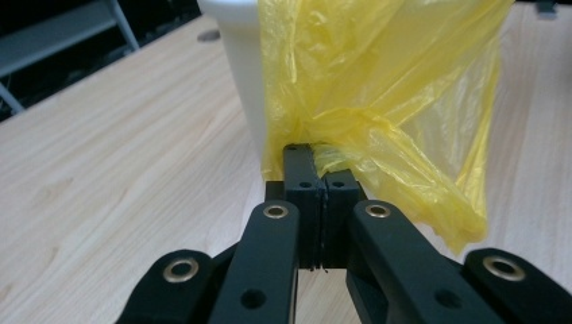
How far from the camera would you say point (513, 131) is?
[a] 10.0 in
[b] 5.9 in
a
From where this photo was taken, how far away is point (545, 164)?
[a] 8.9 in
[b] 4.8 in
a
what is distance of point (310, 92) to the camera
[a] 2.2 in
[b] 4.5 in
b
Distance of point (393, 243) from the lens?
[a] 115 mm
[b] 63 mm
b
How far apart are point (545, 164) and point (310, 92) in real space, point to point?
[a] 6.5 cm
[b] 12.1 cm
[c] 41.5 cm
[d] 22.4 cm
d
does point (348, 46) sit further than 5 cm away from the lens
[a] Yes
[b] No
a
